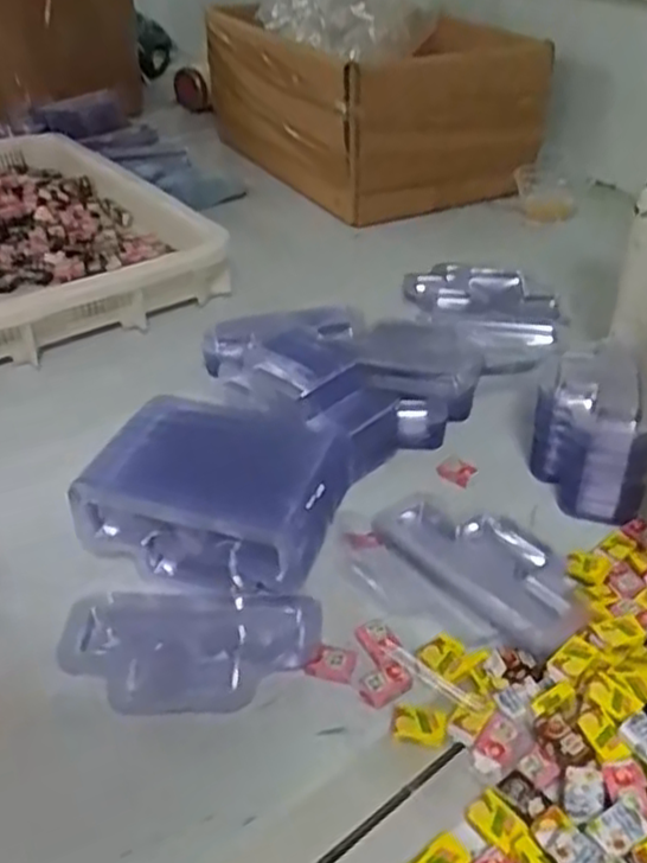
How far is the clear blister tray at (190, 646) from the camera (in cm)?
44.4
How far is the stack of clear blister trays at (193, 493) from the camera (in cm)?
50.1
